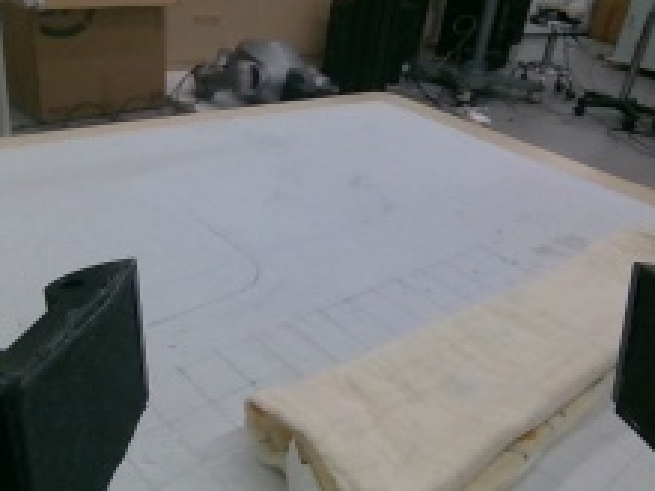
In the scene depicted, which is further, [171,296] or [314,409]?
[171,296]

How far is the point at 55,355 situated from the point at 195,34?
307.5cm

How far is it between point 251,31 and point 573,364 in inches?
122.68

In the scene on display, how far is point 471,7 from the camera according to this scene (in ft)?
11.99

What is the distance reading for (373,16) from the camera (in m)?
1.67

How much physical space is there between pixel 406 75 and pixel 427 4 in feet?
1.31

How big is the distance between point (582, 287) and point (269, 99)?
245.3 centimetres

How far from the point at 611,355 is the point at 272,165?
281 millimetres

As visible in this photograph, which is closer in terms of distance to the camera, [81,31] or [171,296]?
[171,296]

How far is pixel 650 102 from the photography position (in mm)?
3551

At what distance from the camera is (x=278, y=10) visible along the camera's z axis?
10.508 feet

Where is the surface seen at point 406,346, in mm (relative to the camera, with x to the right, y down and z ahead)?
(32, 42, 267)

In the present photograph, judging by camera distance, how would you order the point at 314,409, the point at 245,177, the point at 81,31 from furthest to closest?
the point at 81,31 > the point at 245,177 > the point at 314,409

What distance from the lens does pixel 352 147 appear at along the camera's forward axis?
21.31 inches

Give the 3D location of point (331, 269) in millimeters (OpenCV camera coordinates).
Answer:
(2, 13, 354)

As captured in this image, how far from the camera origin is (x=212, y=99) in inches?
108.34

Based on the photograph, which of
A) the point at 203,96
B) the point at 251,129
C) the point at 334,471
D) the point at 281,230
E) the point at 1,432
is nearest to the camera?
the point at 1,432

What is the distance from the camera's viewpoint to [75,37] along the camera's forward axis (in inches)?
89.77

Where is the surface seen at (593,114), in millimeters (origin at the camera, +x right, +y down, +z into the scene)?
(1494, -734, 3667)

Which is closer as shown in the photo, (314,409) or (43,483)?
(43,483)

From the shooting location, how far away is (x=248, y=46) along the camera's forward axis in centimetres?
277.8

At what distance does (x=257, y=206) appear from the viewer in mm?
410

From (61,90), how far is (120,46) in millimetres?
282
